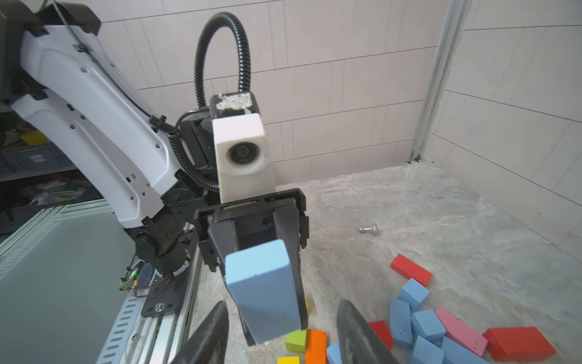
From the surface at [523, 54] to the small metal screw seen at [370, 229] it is 451 mm.
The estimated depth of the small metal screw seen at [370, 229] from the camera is 471 mm.
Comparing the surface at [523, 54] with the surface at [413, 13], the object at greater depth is the surface at [413, 13].
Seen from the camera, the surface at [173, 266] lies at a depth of 423 mm.
